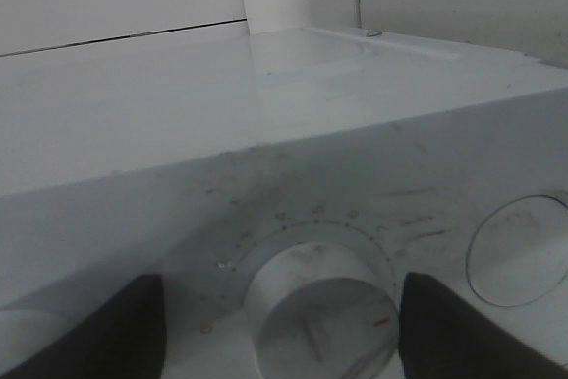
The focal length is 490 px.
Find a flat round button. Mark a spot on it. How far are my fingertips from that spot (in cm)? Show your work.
Where the fingertips would meet: at (279, 310), depth ≈ 12.0 cm
Flat round button: at (520, 252), depth ≈ 14.1 cm
Ahead = object depth - fingertip depth = 14.1 - 12.0 = 2.1 cm
Right of the fingertips ≈ 6.9 cm
Down from the fingertips ≈ -1.1 cm
Distance = √(ahead² + right² + down²) = √(2.1² + 6.9² + (-1.1)²) = 7.3 cm
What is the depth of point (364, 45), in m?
0.25
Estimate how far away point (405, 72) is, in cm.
17.3
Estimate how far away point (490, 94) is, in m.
0.13
